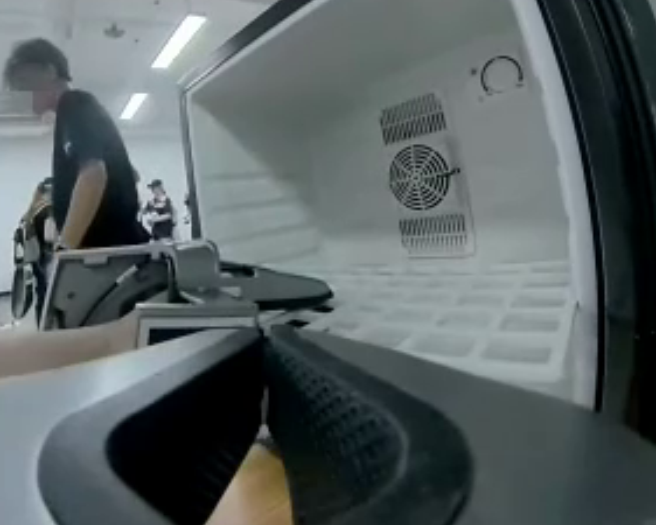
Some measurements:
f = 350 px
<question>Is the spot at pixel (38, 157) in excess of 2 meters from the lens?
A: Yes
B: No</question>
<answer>A</answer>
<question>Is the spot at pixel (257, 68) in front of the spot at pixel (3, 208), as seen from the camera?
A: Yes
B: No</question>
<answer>A</answer>
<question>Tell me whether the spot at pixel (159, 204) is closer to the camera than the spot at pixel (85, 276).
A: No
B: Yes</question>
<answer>A</answer>
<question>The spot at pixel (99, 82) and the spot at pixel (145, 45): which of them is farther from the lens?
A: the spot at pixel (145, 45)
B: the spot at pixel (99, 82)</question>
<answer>B</answer>
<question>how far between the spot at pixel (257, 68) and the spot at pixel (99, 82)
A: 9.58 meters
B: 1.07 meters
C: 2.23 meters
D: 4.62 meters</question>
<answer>D</answer>
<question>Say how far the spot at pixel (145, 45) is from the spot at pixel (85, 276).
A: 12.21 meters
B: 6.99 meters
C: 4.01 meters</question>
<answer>C</answer>
